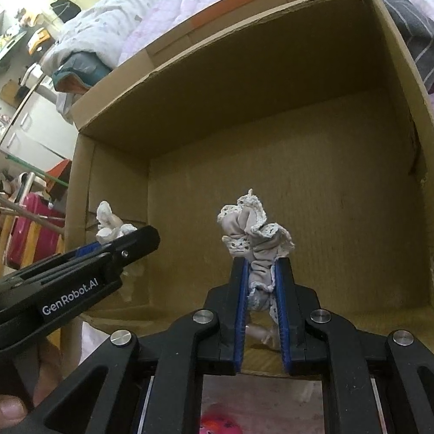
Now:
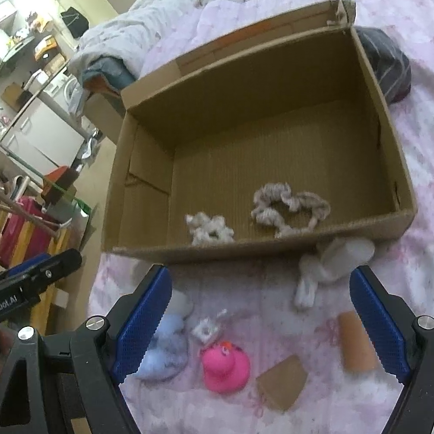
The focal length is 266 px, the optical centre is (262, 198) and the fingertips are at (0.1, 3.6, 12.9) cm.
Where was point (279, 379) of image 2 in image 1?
out of view
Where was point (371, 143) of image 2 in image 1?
[402, 163]
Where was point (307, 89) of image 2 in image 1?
[310, 82]
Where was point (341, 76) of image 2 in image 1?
[360, 61]
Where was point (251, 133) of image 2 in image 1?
[238, 143]
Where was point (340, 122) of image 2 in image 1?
[358, 128]
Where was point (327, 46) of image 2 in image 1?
[335, 17]
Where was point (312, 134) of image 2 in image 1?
[320, 144]
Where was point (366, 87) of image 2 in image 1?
[396, 78]
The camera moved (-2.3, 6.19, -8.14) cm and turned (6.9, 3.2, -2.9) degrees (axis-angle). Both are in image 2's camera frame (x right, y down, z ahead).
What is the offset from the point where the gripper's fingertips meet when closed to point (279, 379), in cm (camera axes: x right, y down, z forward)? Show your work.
Match in image 1: out of view, so can't triangulate
Depth ≈ 18.0 cm
Right of the camera ≈ 1.4 cm
Down from the camera ≈ 14.7 cm
Offset = (right, down, depth) - fingertips = (1.4, 14.7, 18.0) - (0.1, 3.6, 12.9) = (1.3, 11.1, 5.1) cm
Between the fingers? no
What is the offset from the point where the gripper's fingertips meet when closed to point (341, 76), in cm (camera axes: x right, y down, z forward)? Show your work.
Match in image 1: (360, 61)
Lens distortion: too large to triangulate
Depth ≈ 26.3 cm
Right of the camera ≈ 8.8 cm
Down from the camera ≈ -13.5 cm
Offset = (right, down, depth) - fingertips = (8.8, -13.5, 26.3) - (0.1, 3.6, 12.9) = (8.7, -17.1, 13.4) cm
Between the fingers? no
